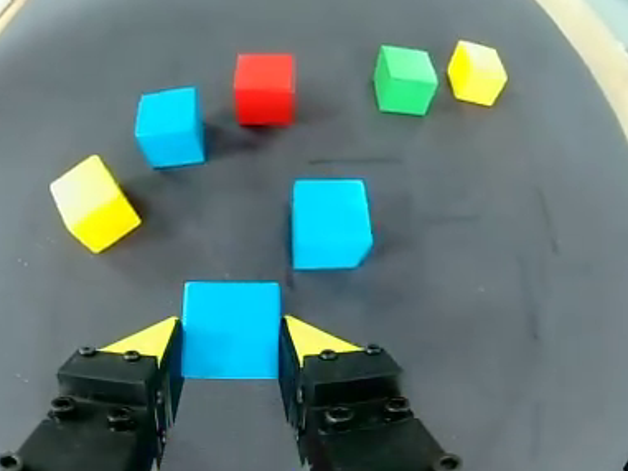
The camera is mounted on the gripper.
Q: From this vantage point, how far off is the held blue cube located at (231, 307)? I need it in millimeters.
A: 97 mm
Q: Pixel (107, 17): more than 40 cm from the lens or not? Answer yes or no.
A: No
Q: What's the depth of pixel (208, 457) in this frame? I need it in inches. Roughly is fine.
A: 5 in
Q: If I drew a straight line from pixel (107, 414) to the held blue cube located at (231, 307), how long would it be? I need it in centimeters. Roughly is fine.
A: 5 cm
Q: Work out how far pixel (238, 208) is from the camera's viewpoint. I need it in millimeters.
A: 169 mm
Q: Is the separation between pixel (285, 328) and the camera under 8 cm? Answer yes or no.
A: No
